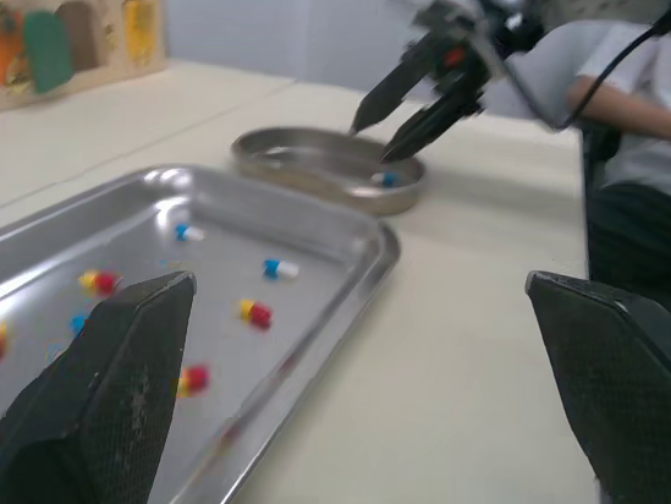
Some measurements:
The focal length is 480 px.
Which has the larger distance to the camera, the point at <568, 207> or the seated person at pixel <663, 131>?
The seated person at pixel <663, 131>.
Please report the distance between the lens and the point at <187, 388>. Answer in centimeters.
21.2 cm.
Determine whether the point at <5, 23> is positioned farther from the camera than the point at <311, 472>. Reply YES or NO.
YES.
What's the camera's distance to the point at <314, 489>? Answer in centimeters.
18.0 cm.
